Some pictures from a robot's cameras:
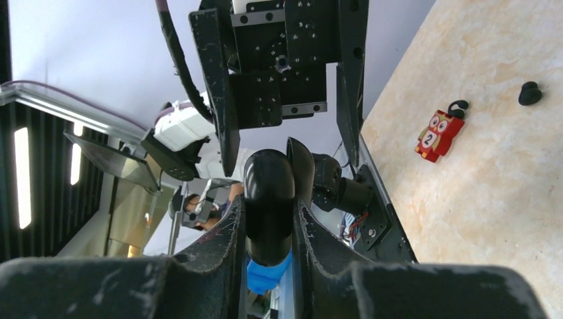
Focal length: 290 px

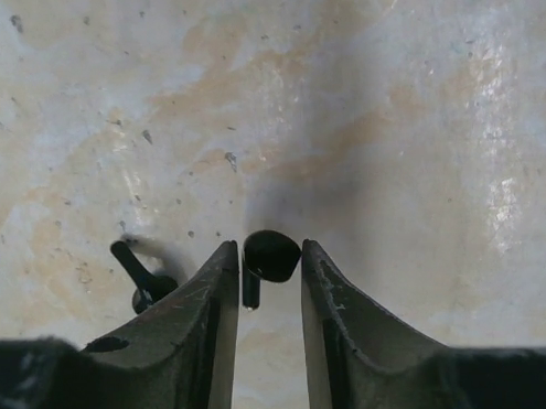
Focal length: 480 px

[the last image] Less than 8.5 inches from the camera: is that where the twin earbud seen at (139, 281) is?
yep
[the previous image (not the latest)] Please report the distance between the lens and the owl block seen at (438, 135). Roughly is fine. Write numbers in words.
sixteen inches
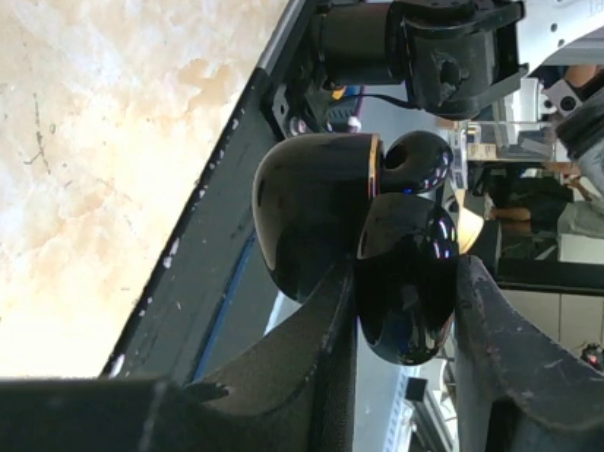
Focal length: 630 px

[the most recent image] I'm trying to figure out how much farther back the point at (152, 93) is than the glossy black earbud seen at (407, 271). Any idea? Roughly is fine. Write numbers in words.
eight inches
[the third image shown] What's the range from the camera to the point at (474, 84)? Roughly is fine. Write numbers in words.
seventeen inches
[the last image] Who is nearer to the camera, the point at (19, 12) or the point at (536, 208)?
the point at (19, 12)
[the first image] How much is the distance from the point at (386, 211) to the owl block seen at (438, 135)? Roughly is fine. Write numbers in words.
six inches
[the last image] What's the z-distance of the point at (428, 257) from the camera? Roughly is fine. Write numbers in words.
five inches
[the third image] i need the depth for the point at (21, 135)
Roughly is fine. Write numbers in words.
ten inches
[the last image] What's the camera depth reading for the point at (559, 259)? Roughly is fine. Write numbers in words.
one hundred seventy-two inches
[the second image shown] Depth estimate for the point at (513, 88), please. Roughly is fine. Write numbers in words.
five inches
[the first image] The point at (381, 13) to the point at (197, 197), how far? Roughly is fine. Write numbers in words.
twenty-nine inches
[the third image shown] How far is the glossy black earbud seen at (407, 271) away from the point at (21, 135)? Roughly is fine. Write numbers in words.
seven inches
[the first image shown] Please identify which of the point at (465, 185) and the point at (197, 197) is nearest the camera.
the point at (465, 185)
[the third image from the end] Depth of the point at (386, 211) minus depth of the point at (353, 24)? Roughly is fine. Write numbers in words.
eleven inches
